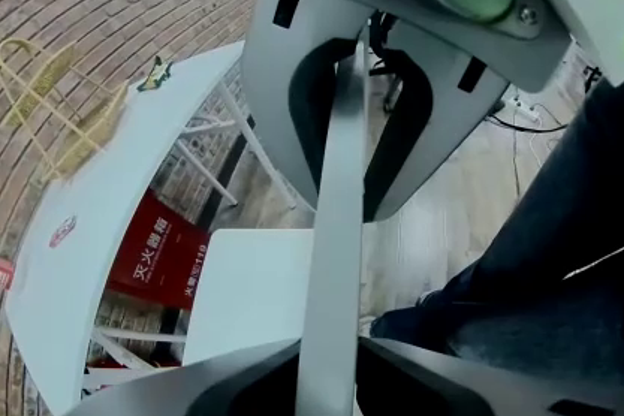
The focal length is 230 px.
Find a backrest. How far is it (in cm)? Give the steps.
Position in the image: (334, 276)
Edge pixels: (309, 289), (360, 292)
Span in pixels = √((360 − 309)² + (292 − 289)²) = 51 px
Real span ≈ 1.8 cm
Depth = focal length × real span / span in pixels = 230 × 1.8 / 51 = 8.1 cm
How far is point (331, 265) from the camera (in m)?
0.08
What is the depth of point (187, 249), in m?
0.77
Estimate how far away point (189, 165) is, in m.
0.97
